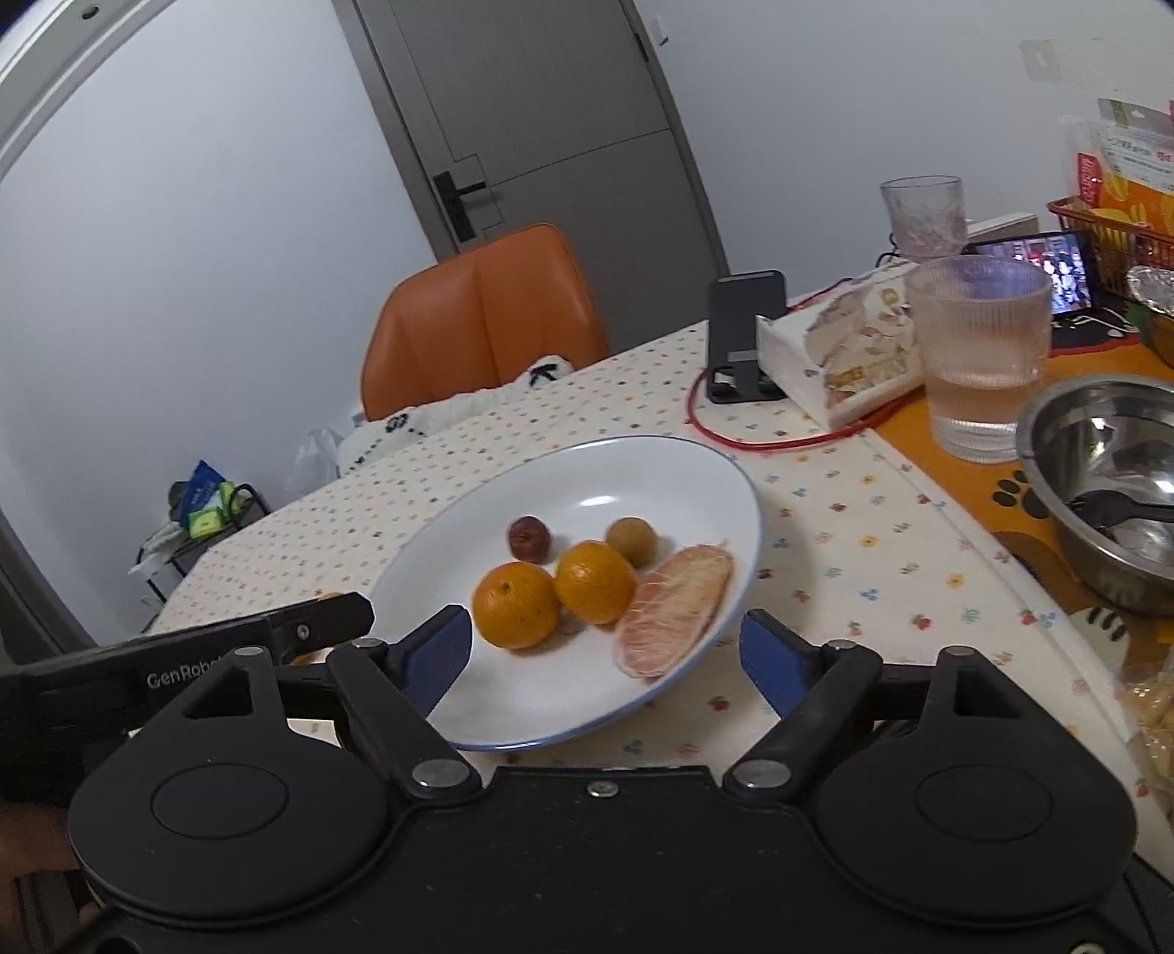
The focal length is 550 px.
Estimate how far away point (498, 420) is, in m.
0.54
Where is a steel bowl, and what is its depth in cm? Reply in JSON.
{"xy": [1074, 448], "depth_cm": 19.0}
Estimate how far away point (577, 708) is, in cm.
21.6
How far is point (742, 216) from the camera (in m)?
1.43
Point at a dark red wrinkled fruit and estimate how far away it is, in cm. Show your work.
Location: (529, 538)
Edge pixels: (506, 534), (552, 544)
Apparent span = sqrt((552 - 506)**2 + (544 - 534)**2) = 47 px
Real span ~ 2.6 cm
Distance = focal length * real span / apparent span = 550 * 2.6 / 47 = 30.4 cm
